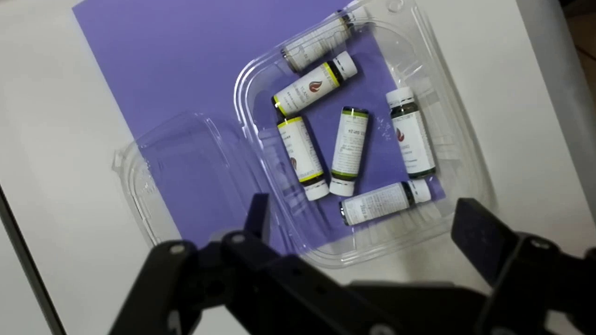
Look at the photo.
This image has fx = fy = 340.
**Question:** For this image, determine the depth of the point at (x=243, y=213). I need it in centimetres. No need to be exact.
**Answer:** Looks like 35 cm.

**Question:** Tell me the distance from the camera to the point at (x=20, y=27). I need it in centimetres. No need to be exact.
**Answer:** Approximately 37 cm.

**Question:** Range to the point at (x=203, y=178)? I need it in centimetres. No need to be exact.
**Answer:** About 35 cm.

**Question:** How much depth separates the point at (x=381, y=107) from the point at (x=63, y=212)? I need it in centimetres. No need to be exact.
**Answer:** That's about 8 cm.

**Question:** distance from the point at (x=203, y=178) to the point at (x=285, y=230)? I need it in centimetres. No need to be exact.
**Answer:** It comes to 10 cm.

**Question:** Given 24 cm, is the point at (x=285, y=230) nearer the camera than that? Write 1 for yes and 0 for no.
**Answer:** 0

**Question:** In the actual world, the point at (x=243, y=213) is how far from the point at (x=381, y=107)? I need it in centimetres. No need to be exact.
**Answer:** Somewhere around 17 cm.

